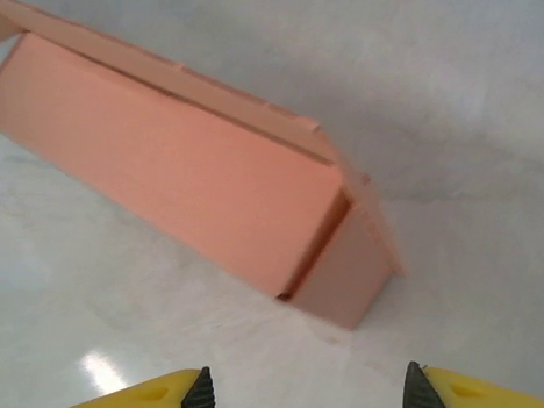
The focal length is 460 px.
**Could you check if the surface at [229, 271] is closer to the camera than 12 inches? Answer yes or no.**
Yes

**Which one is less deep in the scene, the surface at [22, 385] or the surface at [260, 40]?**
The surface at [22, 385]

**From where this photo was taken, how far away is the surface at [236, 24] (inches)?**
11.8 inches

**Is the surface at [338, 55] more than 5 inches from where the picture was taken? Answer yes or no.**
Yes

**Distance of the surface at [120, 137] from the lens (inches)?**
5.9 inches

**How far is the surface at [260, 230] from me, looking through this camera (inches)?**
4.9 inches

